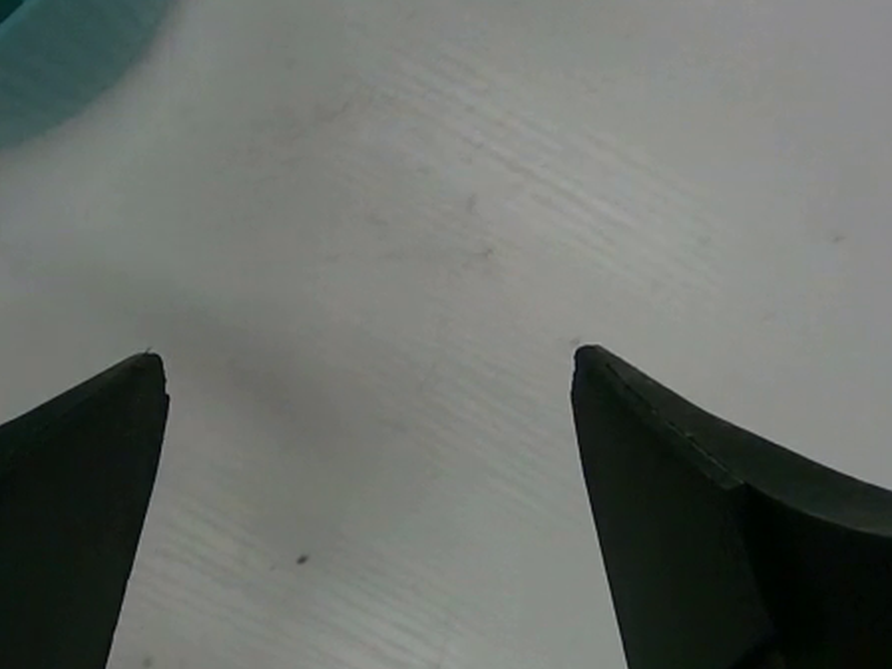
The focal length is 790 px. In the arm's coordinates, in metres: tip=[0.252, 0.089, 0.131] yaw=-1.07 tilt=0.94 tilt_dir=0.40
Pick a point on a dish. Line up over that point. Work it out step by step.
Dish: at (56, 22)
Spot straight below the gripper: (341, 346)
Gap right in the picture ≈ -0.063 m
Gap up in the picture ≈ 0.071 m
Picture right, in the arm's axes = (cos(yaw), sin(yaw)) = (cos(-1.07), sin(-1.07)) = (0.480, -0.877)
Picture up, in the arm's axes = (-sin(yaw), cos(yaw)) = (0.877, 0.480)
Move = gap right * picture right + gap up * picture up = -0.063 * (0.480, -0.877) + 0.071 * (0.877, 0.480) = (0.032, 0.089) m
Target = tip + move = (0.252, 0.089) + (0.032, 0.089) = (0.284, 0.178) m
Distance to move = sqrt(0.032^2 + 0.089^2) = 0.095 m
Lined up to begin with (within 0.02 m)? 0.095 >= 0.02, so no
